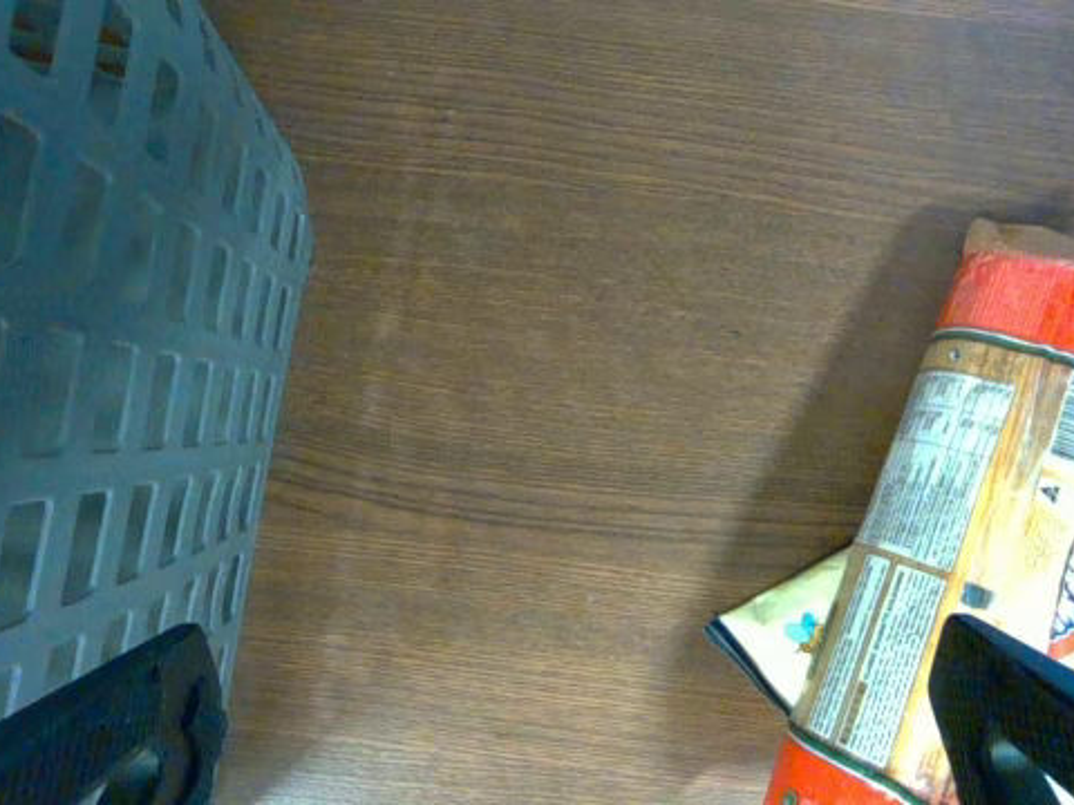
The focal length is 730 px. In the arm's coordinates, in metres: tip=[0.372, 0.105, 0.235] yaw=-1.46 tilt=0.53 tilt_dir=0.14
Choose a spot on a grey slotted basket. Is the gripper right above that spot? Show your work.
Grey slotted basket: at (88, 238)
Where the gripper would land: (585, 514)
Gap right in the picture ≈ -0.123 m
Gap up in the picture ≈ 0.080 m
Picture right, in the arm's axes = (cos(yaw), sin(yaw)) = (cos(-1.46), sin(-1.46)) = (0.111, -0.994)
Picture up, in the arm's axes = (-sin(yaw), cos(yaw)) = (0.994, 0.111)
Move = gap right × picture right + gap up × picture up = -0.123 × (0.111, -0.994) + 0.080 × (0.994, 0.111) = (0.066, 0.131) m
Target = tip + move = (0.372, 0.105) + (0.066, 0.131) = (0.438, 0.236) m
Length of the move = √(0.066² + 0.131²) = 0.147 m
Lined up (within 0.02 m)? 0.147 ≥ 0.02, so no
